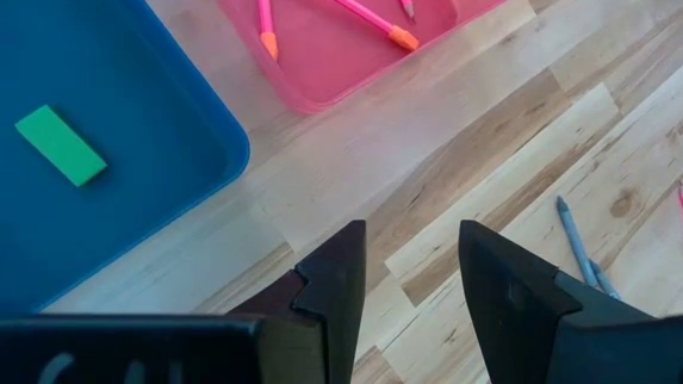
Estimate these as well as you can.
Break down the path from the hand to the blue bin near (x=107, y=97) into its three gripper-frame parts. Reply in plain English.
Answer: Expressed in the hand's own frame, the displacement to the blue bin near (x=107, y=97) is 18.2 cm to the left, 1.9 cm up and 14.1 cm forward.
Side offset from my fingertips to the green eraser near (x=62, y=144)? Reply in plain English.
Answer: In the left-right direction, the green eraser near (x=62, y=144) is displaced from the claw by 19.8 cm to the left.
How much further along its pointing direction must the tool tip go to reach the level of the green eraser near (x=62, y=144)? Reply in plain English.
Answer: In the pointing direction, the distance still to close between the jaws and the green eraser near (x=62, y=144) is 11.8 cm.
